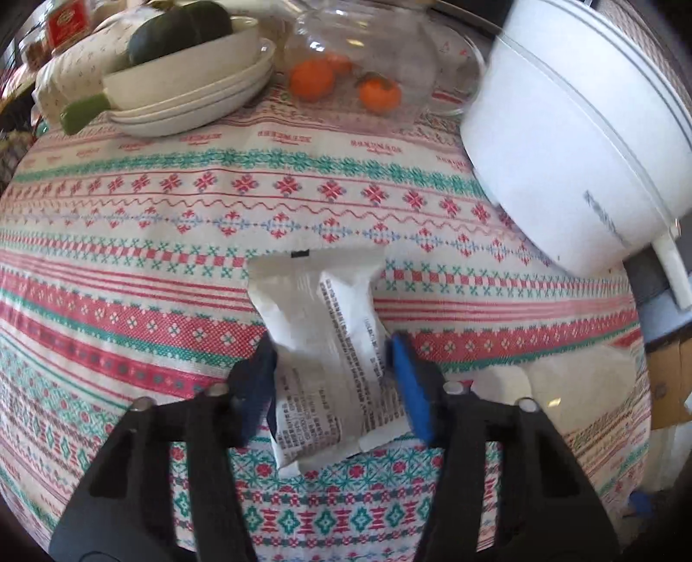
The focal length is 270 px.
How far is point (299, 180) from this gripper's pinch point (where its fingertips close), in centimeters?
10.2

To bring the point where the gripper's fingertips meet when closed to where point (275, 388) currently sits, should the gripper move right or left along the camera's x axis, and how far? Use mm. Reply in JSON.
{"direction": "left", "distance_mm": 23}

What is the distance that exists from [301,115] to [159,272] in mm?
162

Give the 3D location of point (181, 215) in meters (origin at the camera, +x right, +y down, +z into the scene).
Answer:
(-0.094, -0.036, 0.141)

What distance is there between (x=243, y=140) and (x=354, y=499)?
0.769 feet

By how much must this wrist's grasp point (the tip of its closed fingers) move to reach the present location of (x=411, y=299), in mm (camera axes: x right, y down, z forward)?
(42, -21, 9)

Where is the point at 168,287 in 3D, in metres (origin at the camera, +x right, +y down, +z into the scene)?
(-0.089, 0.008, 0.121)

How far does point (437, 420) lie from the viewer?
66 millimetres

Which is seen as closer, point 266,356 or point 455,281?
point 266,356

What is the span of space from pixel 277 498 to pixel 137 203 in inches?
7.56

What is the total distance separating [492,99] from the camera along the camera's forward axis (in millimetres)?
135

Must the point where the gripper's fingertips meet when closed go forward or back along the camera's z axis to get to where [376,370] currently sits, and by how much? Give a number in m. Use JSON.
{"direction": "back", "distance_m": 0.026}

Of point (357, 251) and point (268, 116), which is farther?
point (268, 116)

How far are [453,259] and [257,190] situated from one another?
0.425 feet

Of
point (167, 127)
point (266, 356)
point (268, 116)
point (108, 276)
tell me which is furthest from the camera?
point (268, 116)

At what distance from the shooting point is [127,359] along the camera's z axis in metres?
0.101

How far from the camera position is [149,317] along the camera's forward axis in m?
0.113

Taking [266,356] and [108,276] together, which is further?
[108,276]

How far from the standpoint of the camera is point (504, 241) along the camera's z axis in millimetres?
168

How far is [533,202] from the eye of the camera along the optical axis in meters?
0.141

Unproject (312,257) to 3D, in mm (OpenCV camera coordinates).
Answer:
(-9, -7, 111)

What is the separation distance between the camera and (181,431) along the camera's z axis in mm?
61

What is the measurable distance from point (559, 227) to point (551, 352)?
88 millimetres

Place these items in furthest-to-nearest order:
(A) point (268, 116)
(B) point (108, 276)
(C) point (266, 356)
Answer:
(A) point (268, 116), (B) point (108, 276), (C) point (266, 356)

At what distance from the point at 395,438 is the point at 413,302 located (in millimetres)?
72

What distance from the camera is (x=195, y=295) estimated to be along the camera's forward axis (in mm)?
123

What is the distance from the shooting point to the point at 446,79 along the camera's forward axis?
24.5 cm
